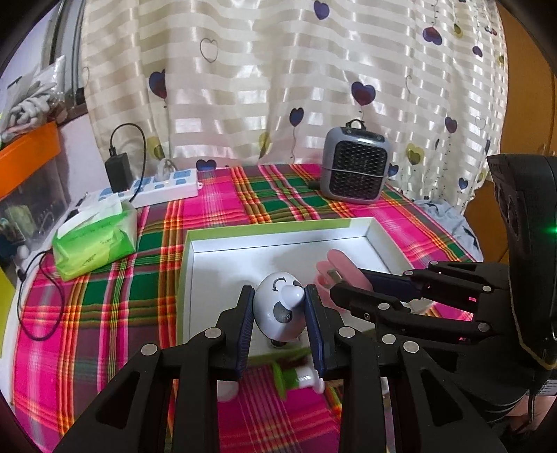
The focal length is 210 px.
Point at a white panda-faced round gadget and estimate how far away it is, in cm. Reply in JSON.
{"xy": [280, 308], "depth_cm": 10.7}
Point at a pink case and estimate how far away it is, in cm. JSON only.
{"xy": [343, 267], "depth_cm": 15.1}
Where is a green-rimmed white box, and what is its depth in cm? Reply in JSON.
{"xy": [279, 228], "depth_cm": 25.1}
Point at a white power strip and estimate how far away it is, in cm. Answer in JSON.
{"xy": [164, 186], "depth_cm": 33.0}
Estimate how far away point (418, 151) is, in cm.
54.1
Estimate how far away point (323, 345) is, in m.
0.07
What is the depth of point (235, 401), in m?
0.13
